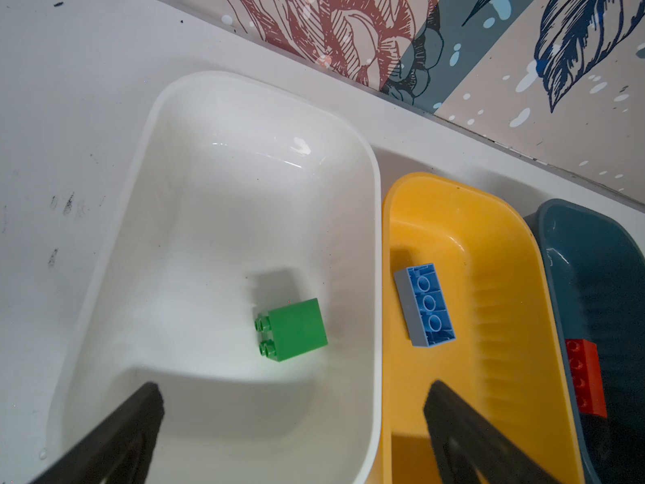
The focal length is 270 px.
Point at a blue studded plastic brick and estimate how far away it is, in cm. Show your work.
Pixel: (429, 327)
Endpoints: (403, 312), (444, 299)
Size in the image = √((444 - 403)² + (312 - 299)²) = 43 px
Real size ≈ 3.9 cm
Distance from the camera = focal length × real size / size in the image = 270 × 3.9 / 43 = 24.5 cm
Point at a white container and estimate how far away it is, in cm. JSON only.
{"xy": [246, 229], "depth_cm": 23.0}
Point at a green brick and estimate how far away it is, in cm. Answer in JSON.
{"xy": [292, 330], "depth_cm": 18.7}
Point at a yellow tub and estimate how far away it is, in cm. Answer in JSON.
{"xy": [448, 225], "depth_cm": 28.1}
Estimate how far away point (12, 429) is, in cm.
15.7
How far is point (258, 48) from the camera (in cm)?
29.6
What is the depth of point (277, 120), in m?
0.225
